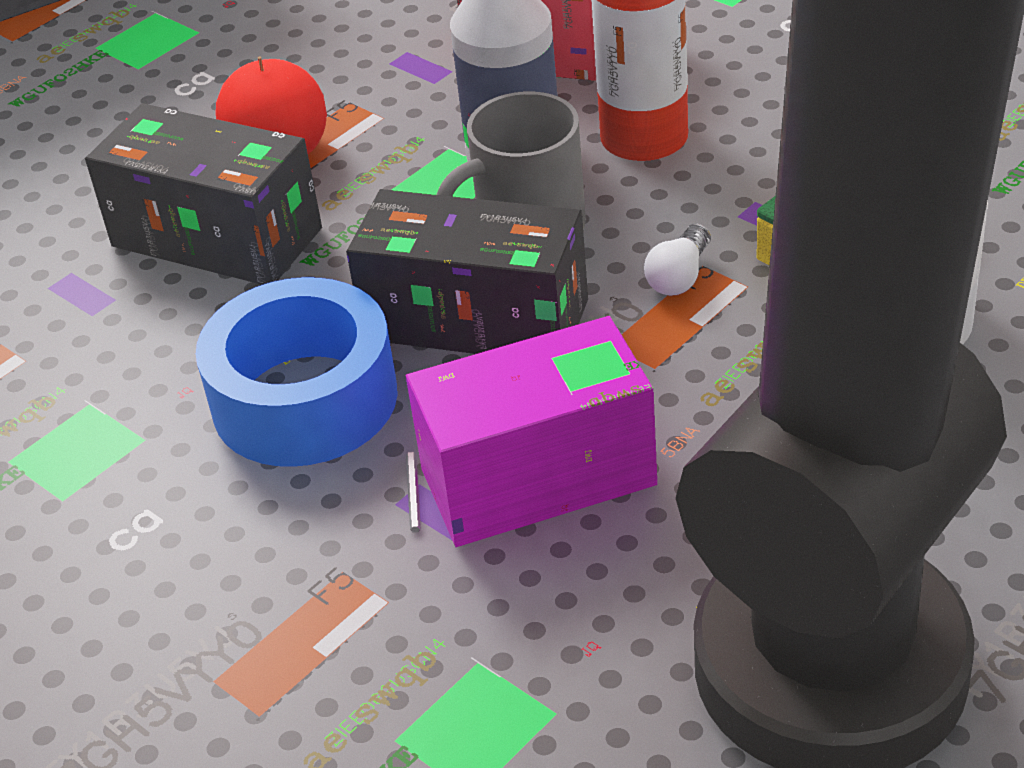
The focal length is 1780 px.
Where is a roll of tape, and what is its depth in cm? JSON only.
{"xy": [308, 407], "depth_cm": 97.9}
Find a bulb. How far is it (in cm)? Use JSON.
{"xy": [676, 261], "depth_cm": 106.6}
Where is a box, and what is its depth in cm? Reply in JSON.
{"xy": [206, 193], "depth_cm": 109.4}
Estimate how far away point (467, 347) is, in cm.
106.2
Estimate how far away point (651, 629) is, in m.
0.901
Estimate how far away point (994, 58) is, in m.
0.590
